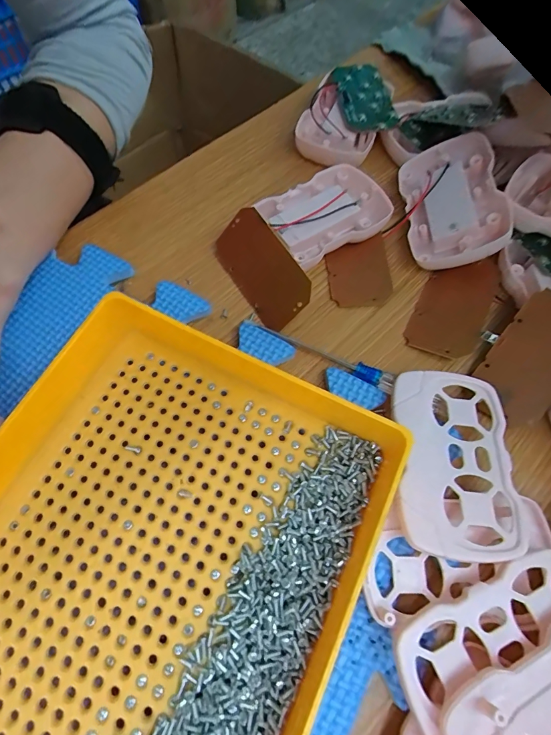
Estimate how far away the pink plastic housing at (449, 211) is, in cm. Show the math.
Edges: (435, 145), (472, 263)
True size ≈ 7.8 cm
Size in pixels = √((472 − 435)² + (263 − 145)²) = 124 px
Focal length ≈ 390 px
Depth = focal length × true size / size in pixels = 390 × 7.8 / 124 = 24.5 cm
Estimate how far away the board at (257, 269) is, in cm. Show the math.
Edges: (228, 224), (296, 316)
True size ≈ 6.7 cm
Size in pixels = √((296 − 228)² + (316 − 224)²) = 114 px
Depth = focal length × true size / size in pixels = 390 × 6.7 / 114 = 22.9 cm
